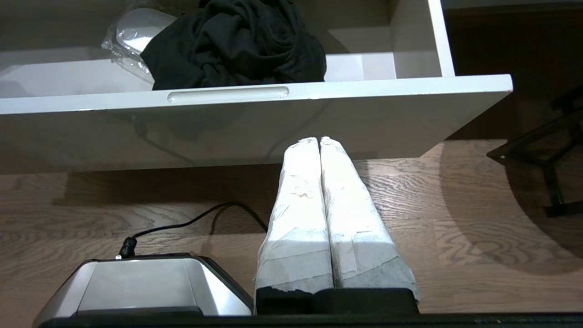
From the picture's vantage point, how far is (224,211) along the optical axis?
2.739ft

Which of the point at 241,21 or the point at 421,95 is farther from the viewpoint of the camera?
the point at 241,21

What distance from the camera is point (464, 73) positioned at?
91.8 cm

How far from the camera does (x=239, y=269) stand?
0.792 m

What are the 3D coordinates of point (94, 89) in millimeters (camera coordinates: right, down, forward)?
(-357, -135, 520)

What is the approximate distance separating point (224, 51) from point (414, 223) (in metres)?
0.673

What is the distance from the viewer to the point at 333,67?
0.527 m

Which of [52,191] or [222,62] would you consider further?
[52,191]

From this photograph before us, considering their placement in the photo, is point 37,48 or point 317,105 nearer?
point 317,105

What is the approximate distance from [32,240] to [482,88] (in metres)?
1.130

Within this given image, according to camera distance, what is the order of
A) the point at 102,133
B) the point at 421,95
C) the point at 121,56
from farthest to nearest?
1. the point at 121,56
2. the point at 102,133
3. the point at 421,95

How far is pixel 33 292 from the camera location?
31.38 inches

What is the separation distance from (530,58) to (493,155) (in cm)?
36.3

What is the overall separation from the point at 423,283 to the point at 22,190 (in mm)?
1197

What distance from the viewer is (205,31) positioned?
0.388 meters

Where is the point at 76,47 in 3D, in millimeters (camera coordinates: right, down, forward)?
(-410, -222, 546)

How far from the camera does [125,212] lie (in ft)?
2.781

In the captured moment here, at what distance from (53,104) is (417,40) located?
0.444m

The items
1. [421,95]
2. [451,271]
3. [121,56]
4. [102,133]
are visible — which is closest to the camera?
[421,95]

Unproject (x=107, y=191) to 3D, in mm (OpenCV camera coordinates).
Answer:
(-555, 78, 866)

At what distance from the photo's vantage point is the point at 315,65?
39.8 cm

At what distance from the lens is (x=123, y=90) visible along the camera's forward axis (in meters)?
0.514

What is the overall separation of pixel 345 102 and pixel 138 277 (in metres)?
0.528
